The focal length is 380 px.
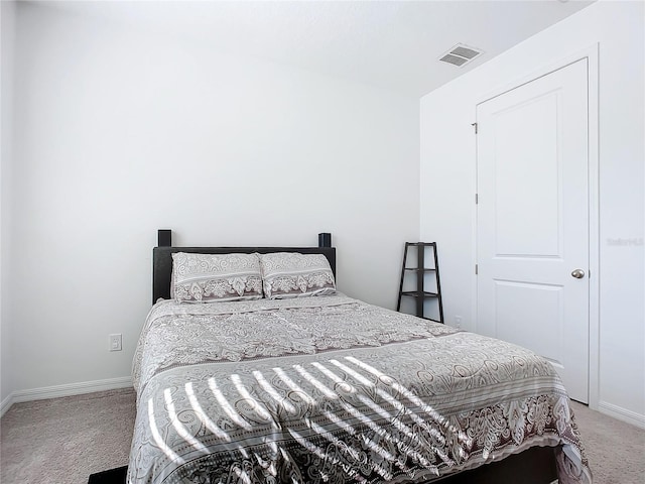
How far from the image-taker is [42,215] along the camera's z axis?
249 cm

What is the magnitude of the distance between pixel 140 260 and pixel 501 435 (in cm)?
246

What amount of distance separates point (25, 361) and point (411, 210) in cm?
335

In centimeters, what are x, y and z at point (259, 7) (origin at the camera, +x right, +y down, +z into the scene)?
(-41, -152, 246)

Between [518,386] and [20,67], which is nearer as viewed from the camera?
[518,386]

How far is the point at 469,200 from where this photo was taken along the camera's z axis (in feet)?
11.0

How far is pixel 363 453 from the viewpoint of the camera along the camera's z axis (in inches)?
40.2

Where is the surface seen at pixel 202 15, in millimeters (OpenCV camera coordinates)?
(-812, -1526, 2557)

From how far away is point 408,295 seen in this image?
371 cm

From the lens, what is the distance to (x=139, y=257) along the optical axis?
2732mm

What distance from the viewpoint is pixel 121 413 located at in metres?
2.23

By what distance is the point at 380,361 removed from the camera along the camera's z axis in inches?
49.9

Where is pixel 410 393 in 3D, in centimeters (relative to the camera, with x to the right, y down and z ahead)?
(26, 45, 113)

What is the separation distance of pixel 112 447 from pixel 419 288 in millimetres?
2736

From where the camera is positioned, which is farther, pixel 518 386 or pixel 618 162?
pixel 618 162

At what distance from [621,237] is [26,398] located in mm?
3833

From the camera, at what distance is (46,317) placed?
8.20 ft

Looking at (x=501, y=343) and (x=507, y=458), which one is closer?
(x=507, y=458)

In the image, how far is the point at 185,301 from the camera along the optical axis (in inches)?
94.3

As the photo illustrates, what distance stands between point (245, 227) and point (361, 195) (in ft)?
3.83

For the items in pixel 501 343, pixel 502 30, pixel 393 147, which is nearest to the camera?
pixel 501 343

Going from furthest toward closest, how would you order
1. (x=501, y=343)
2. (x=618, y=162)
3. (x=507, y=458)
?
(x=618, y=162), (x=501, y=343), (x=507, y=458)

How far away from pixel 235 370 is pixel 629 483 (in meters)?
1.76
